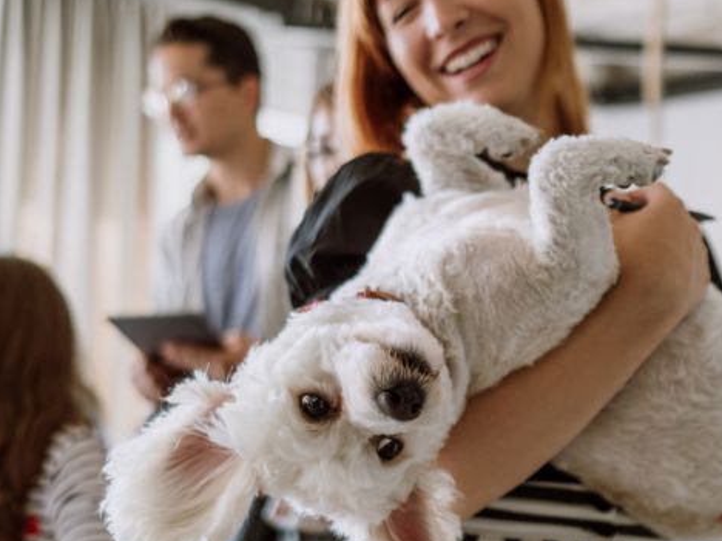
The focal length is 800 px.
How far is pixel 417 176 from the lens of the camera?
664mm

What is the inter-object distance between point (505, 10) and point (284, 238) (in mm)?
991

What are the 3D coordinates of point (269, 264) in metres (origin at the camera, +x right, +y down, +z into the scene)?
(-0.19, -0.01, 1.68)

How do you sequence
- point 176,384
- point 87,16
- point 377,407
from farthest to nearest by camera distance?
point 87,16 → point 176,384 → point 377,407

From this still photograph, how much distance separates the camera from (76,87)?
3044 mm

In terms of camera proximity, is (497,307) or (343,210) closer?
(497,307)

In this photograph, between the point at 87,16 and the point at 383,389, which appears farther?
the point at 87,16

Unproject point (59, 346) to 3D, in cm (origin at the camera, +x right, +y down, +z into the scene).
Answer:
(-52, 13, 143)

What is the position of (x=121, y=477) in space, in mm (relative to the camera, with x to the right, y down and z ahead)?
(-133, 115, 457)

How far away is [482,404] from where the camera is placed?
55cm

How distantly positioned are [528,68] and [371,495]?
1.59 ft

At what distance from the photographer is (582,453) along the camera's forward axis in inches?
23.7

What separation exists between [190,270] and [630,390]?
151cm

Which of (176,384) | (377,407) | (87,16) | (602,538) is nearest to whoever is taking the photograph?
(377,407)

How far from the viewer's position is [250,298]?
1.77 metres

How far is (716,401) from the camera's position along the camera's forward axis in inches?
23.4

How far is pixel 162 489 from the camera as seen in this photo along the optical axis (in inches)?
17.6

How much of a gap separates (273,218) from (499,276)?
4.01ft

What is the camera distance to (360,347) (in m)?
0.44

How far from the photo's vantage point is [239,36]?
204cm

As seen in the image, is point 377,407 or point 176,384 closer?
point 377,407

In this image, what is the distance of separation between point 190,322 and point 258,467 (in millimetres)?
944

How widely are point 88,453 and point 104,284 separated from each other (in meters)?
1.95
